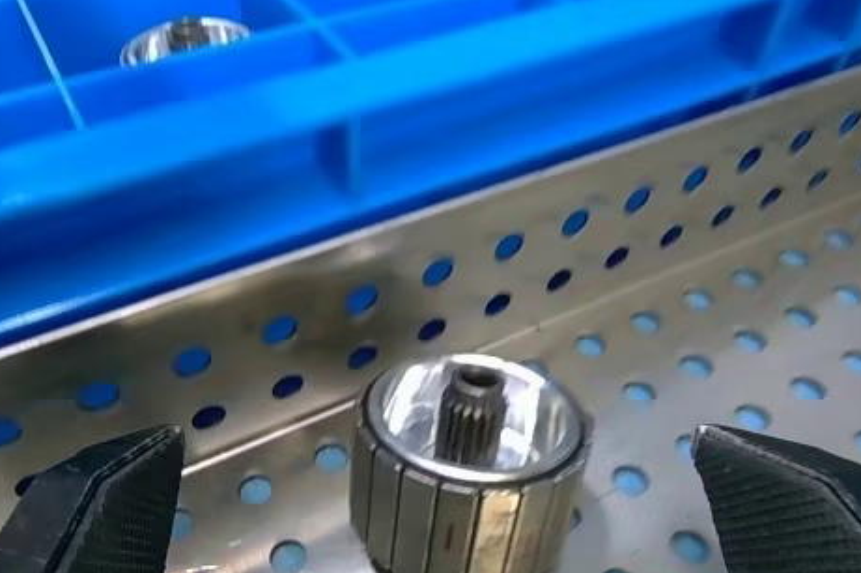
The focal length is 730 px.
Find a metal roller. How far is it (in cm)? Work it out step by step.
Position in the image: (469, 439)
Edges: (356, 446), (572, 501)
Size in pixels = √((572 − 356)² + (501 − 446)²) = 223 px
True size ≈ 3.2 cm
Depth = focal length × true size ÷ size in pixels = 730 × 3.2 ÷ 223 = 10.5 cm
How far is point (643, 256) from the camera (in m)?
0.156
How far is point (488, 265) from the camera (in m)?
0.132
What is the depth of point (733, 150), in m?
0.144
